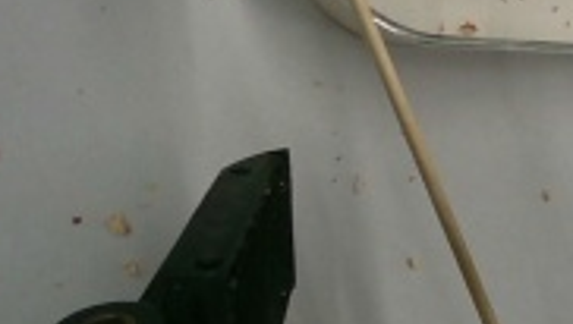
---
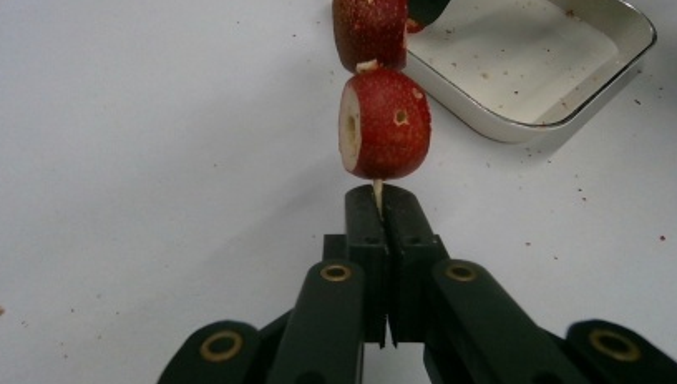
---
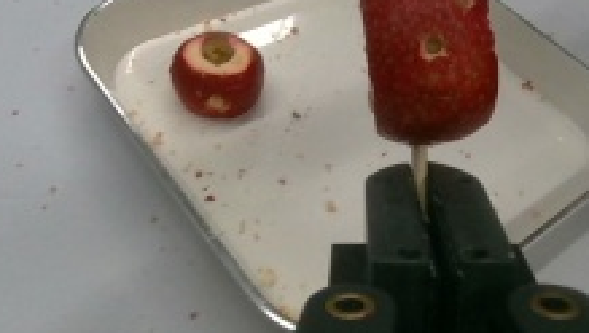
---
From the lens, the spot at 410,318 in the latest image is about 3.0 inches away.
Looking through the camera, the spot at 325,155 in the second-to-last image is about 6.2 inches away.
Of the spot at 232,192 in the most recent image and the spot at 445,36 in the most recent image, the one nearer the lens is the spot at 445,36 in the most recent image.
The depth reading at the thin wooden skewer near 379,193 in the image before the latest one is 3.8 inches.
